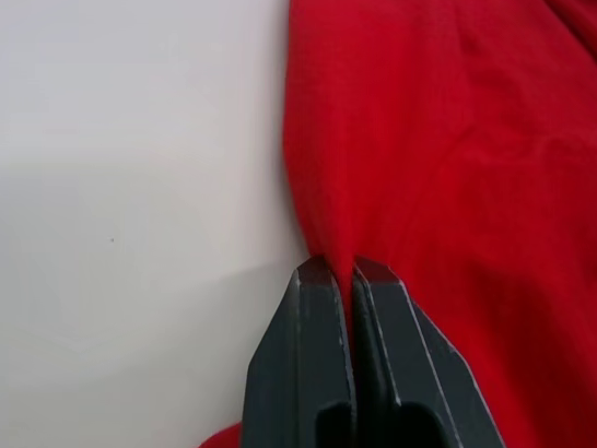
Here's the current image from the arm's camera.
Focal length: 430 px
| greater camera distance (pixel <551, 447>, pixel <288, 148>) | Pixel <288, 148> |
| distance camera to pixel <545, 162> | 13 centimeters |
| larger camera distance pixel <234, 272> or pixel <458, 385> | Pixel <234, 272> |
